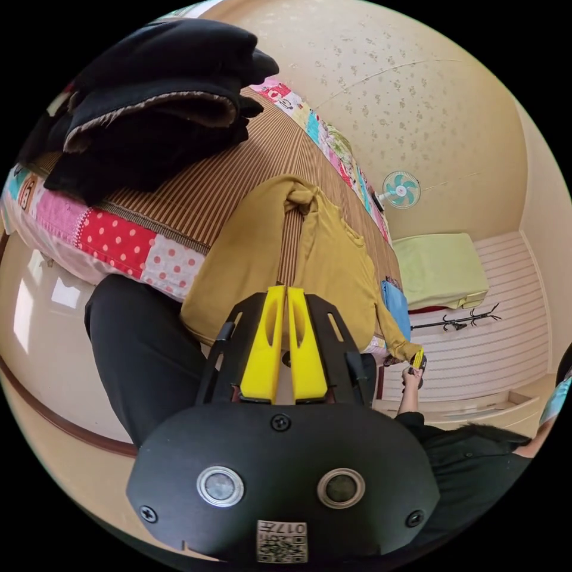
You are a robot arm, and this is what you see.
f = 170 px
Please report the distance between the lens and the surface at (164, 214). 7.2 in
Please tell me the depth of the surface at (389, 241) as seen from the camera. 55.4 in
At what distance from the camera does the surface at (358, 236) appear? 29.4 in
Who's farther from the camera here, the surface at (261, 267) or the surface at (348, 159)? the surface at (348, 159)
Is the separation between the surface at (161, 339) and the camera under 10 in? yep
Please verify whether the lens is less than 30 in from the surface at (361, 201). nope
